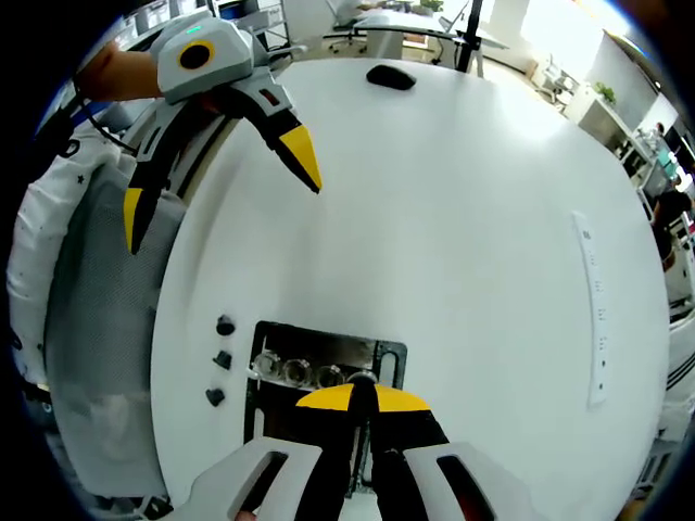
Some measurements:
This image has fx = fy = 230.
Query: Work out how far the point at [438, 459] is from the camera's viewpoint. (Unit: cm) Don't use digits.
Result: Five centimetres.
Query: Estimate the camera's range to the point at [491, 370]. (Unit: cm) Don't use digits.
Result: Nineteen centimetres.
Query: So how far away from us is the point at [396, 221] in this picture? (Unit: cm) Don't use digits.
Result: Twenty-three centimetres.
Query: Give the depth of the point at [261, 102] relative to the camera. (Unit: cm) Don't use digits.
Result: Twelve centimetres.
